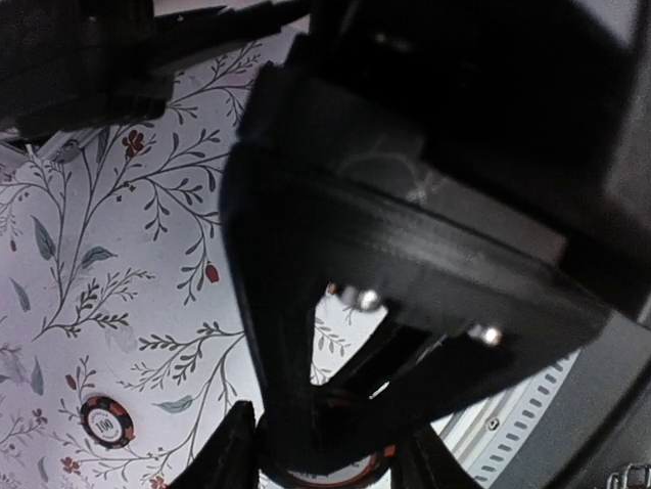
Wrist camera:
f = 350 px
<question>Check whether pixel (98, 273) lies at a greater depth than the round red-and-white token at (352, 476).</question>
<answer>Yep.</answer>
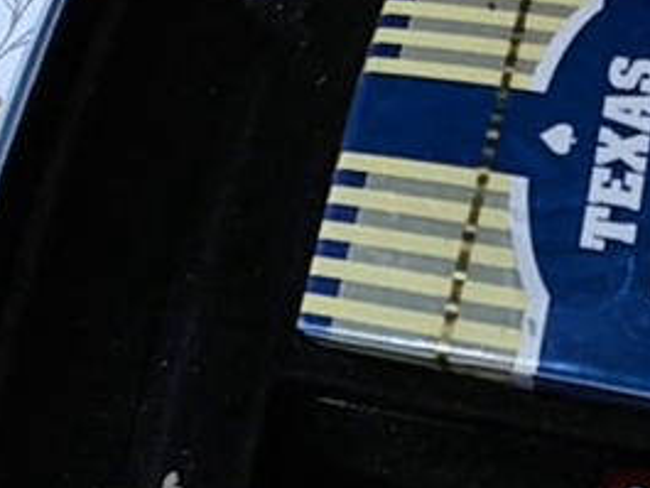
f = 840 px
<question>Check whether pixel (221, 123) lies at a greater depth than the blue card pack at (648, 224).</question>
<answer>Yep.</answer>
